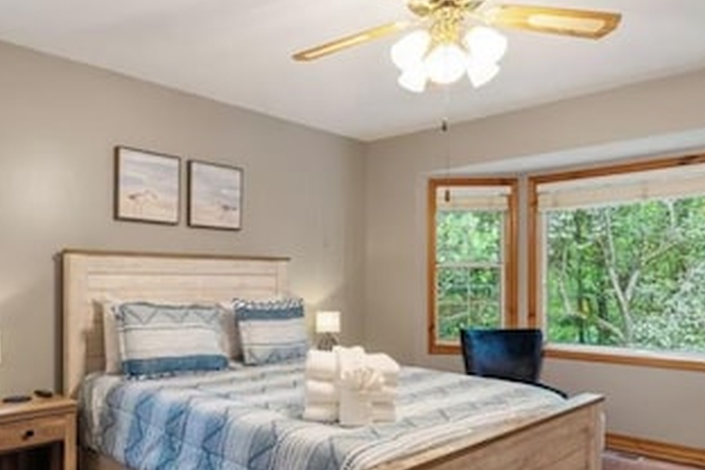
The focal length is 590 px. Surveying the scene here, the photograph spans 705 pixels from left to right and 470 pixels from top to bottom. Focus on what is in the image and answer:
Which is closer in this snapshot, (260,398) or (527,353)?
(260,398)

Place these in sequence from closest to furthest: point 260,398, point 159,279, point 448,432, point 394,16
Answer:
point 448,432 < point 260,398 < point 394,16 < point 159,279

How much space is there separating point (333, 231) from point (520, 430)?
306cm

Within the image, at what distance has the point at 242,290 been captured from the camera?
413cm

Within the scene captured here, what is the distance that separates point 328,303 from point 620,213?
236 cm

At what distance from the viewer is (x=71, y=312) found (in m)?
3.17

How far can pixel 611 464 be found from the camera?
413cm

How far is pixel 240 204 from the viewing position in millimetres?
4311

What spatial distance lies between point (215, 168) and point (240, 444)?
96.5 inches

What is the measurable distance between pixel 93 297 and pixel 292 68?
180 centimetres

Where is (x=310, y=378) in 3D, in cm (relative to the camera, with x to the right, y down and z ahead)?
(-17, 56, 225)

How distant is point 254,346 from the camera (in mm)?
3558

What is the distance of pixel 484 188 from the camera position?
5.18 meters

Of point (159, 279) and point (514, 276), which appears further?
point (514, 276)

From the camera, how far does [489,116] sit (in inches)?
189

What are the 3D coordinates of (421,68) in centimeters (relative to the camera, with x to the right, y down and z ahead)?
(24, -62, 238)

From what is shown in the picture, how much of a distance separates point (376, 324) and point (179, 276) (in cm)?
212

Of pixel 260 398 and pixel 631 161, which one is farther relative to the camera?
pixel 631 161

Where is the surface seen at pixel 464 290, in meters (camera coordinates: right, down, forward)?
(0.91, 0.50, 5.16)

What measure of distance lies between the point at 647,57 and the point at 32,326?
3.79 meters

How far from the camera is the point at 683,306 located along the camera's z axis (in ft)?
15.0

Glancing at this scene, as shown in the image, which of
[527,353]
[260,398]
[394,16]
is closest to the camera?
[260,398]

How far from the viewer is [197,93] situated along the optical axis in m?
4.06
